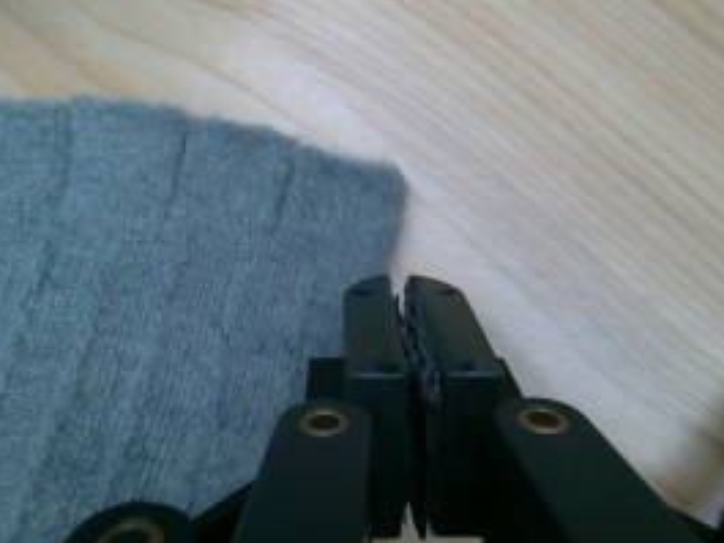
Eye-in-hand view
**Are the camera and the point at pixel (113, 353) separated by more than 8 inches? (Y/N)**
N.

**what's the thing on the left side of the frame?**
a blue-grey ribbed cloth

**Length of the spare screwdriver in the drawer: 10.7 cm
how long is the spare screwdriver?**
10.7 cm

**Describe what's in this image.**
A closed black robot gripper is over the corner of a ribbed blue-grey cloth lying on a light wood-grain surface.

**Give me the range from the camera to pixel (241, 260). [inches] Reply in plain English.**
Around 4.6 inches.

**Tell me the distance from the viewpoint to pixel (189, 334). [inches] Reply in plain English.**
I'd estimate 4.4 inches.

